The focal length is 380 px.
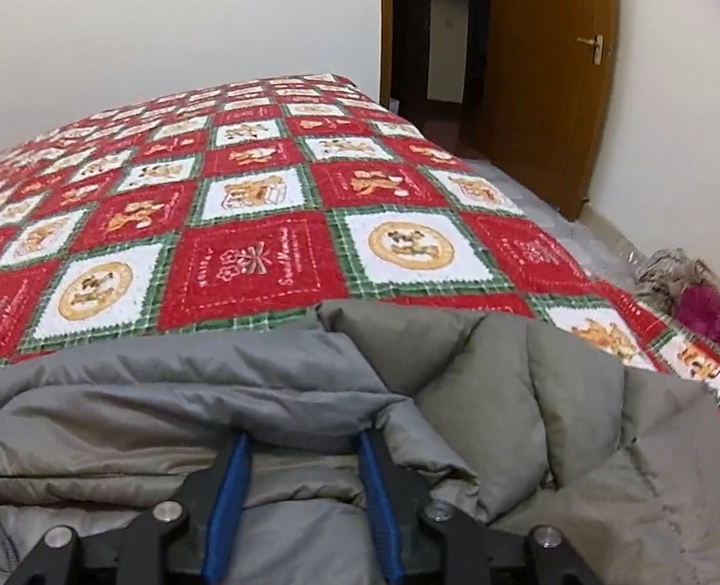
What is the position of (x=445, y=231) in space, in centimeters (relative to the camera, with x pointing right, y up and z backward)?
(5.9, 4.3, -25.1)

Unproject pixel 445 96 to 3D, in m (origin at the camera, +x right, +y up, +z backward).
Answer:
(0.922, 2.009, -3.400)

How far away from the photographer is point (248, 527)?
7.8cm

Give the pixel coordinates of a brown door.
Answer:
[542,55]

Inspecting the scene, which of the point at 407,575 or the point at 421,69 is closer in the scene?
the point at 407,575

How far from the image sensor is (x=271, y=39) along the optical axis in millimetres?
1501

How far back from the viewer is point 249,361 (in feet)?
0.377

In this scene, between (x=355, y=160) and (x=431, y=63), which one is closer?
(x=355, y=160)

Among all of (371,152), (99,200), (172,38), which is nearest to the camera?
(99,200)

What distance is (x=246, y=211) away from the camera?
0.257m

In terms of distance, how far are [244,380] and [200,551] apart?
61mm

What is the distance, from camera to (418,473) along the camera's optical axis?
8.8 centimetres

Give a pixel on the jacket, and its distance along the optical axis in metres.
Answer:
(554, 419), 0.108 metres

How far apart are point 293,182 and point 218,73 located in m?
1.698

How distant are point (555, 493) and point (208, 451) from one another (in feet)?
0.365

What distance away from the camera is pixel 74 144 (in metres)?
0.512

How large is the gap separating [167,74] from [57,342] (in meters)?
1.854

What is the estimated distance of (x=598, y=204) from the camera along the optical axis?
1.596 meters

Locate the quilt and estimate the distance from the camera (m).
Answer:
(250, 261), 0.210 m

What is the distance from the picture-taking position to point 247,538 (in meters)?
0.074
